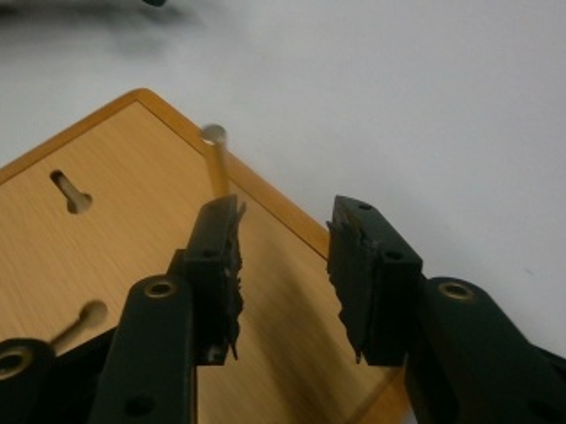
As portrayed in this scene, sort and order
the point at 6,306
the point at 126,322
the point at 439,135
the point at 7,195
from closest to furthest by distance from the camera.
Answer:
the point at 126,322 < the point at 6,306 < the point at 7,195 < the point at 439,135

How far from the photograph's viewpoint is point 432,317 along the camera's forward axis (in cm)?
6.7

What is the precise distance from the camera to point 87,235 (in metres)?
0.152

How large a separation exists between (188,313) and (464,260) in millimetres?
128

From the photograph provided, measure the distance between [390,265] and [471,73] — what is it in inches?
7.40

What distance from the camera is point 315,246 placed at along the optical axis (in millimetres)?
158

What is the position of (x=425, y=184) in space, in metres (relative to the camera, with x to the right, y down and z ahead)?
(0.063, -0.012, 0.178)

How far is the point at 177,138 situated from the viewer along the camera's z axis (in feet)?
0.590

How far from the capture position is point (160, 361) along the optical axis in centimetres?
5.3

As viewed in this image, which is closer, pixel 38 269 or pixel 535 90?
pixel 38 269

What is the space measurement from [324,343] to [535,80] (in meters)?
0.184

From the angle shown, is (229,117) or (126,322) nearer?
(126,322)

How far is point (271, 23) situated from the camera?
0.247 meters

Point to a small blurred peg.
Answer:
[214, 136]

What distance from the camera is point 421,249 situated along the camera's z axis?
0.526ft

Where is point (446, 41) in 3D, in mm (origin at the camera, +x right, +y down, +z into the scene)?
(96, -101, 235)

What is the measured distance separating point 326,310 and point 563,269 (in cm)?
9.3

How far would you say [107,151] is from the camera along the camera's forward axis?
175 mm
